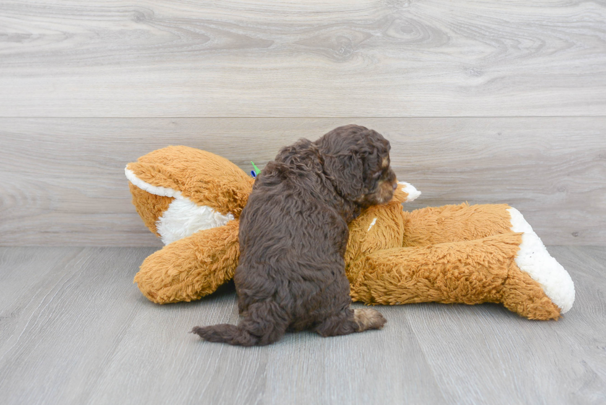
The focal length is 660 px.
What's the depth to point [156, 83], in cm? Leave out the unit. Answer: 100.3
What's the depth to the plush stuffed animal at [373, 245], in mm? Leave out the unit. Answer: 845
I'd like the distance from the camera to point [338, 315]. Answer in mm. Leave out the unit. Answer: 747
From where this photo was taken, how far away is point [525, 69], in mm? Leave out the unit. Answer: 999
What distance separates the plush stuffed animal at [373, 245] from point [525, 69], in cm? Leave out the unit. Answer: 38.7
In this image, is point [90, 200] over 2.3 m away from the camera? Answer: No
